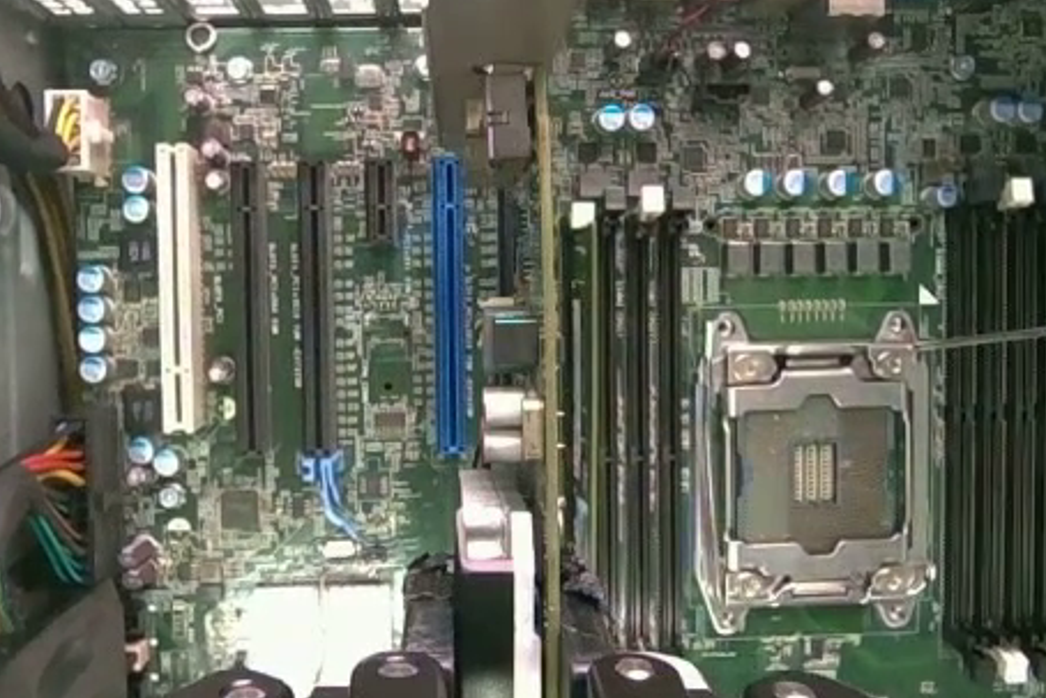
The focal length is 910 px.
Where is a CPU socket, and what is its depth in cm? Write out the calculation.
Location: (809, 427)
Edges: (808, 344), (816, 604)
Apparent size = √((816 - 808)² + (604 - 344)²) = 260 px
Real size ≈ 8.4 cm
Distance from the camera = focal length · real size / apparent size = 910 · 8.4 / 260 = 29.4 cm
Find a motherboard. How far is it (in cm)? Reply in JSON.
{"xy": [819, 208], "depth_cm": 28.7}
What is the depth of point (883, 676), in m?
0.294
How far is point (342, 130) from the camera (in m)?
0.283
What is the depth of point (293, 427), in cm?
28.5
